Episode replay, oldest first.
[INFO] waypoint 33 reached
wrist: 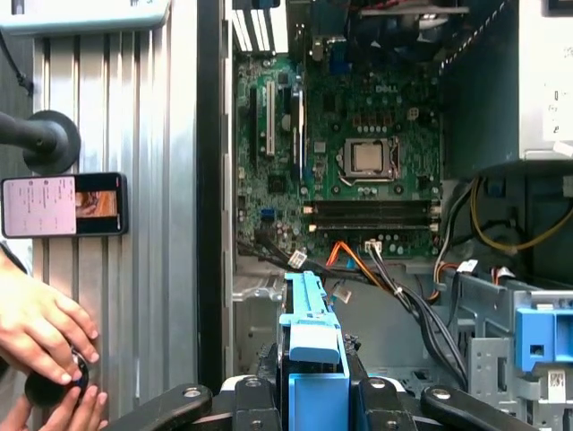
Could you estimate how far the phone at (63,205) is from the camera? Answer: around 17.5 in
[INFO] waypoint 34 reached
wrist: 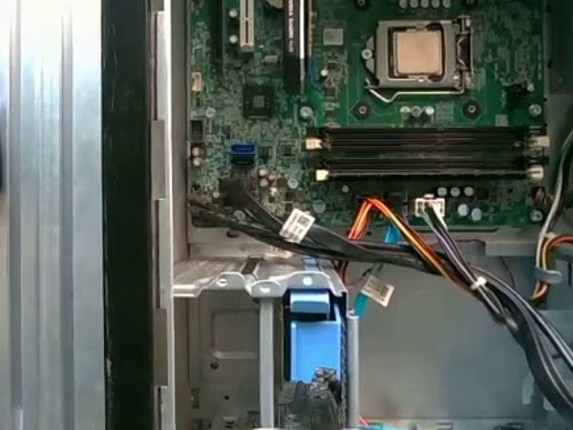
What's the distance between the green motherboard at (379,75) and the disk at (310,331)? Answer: around 7.9 in
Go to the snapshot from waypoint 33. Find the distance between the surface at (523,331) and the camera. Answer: around 10.6 in
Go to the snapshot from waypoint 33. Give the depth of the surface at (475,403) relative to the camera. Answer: around 3.8 in
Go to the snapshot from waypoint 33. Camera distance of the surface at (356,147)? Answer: around 16.6 in
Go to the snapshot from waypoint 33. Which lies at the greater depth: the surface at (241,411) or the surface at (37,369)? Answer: the surface at (37,369)
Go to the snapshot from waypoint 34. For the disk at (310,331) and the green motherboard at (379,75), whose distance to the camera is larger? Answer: the green motherboard
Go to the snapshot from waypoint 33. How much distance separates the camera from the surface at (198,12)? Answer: around 10.7 in
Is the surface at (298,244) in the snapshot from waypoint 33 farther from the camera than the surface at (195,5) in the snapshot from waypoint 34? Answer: yes
